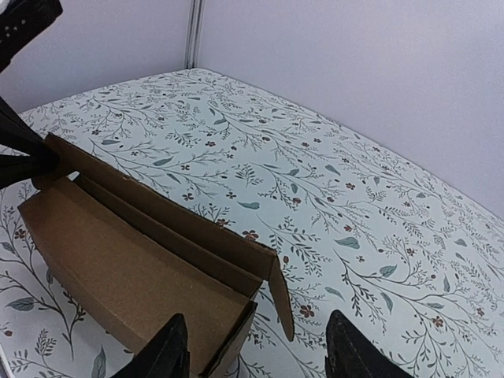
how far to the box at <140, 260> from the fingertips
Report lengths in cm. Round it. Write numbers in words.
Eight centimetres
